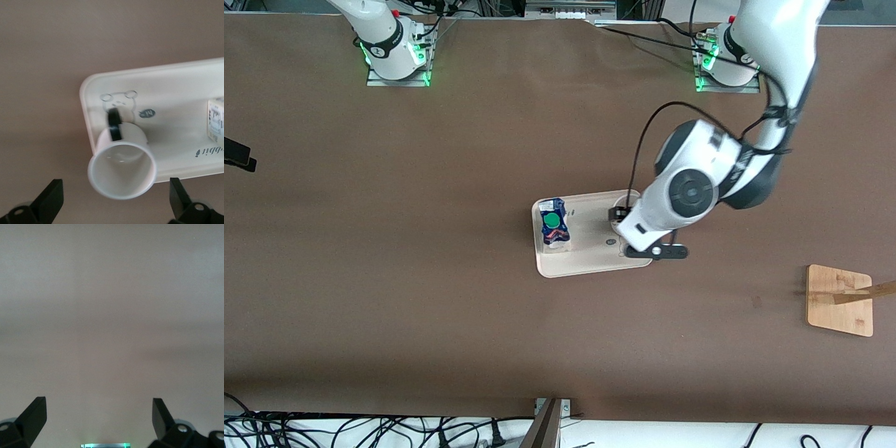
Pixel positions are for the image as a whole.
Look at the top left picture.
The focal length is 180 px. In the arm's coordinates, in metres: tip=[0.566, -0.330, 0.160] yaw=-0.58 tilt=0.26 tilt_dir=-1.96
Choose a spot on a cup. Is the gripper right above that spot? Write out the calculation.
Cup: at (122, 170)
Where the gripper would land: (117, 141)
Error right in the picture ≈ 0.005 m
Error up in the picture ≈ -0.089 m
Picture right, in the arm's axes = (cos(yaw), sin(yaw)) = (cos(-0.58), sin(-0.58)) = (0.836, -0.548)
Picture up, in the arm's axes = (-sin(yaw), cos(yaw)) = (0.548, 0.836)
Move = error right × picture right + error up × picture up = 0.005 × (0.836, -0.548) + (-0.089) × (0.548, 0.836) = (-0.045, -0.077) m
Target = tip + move = (0.566, -0.330) + (-0.045, -0.077) = (0.521, -0.407) m
Length of the move = √((-0.045)² + (-0.077)²) = 0.089 m
Lined up (within 0.02 m)? 0.089 ≥ 0.02, so no
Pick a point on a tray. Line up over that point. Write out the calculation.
Tray: at (174, 89)
Where the gripper would land: (117, 141)
Error right in the picture ≈ 0.097 m
Error up in the picture ≈ 0.049 m
Picture right, in the arm's axes = (cos(yaw), sin(yaw)) = (cos(-0.58), sin(-0.58)) = (0.836, -0.548)
Picture up, in the arm's axes = (-sin(yaw), cos(yaw)) = (0.548, 0.836)
Move = error right × picture right + error up × picture up = 0.097 × (0.836, -0.548) + 0.049 × (0.548, 0.836) = (0.108, -0.012) m
Target = tip + move = (0.566, -0.330) + (0.108, -0.012) = (0.674, -0.342) m
Length of the move = √(0.108² + (-0.012)²) = 0.109 m
Lined up already (within 0.02 m)? 0.109 ≥ 0.02, so no
